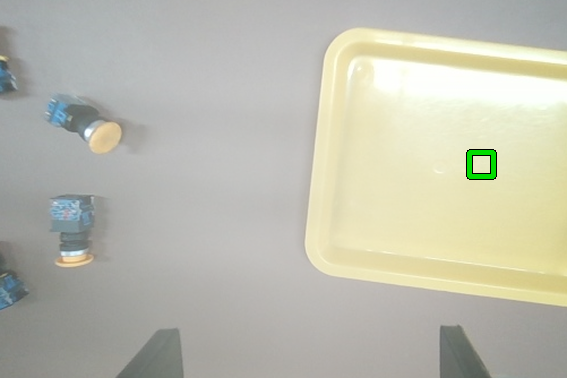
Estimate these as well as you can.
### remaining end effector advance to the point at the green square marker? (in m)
Estimated 0.316 metres.

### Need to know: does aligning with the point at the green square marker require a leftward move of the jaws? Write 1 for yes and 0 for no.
0

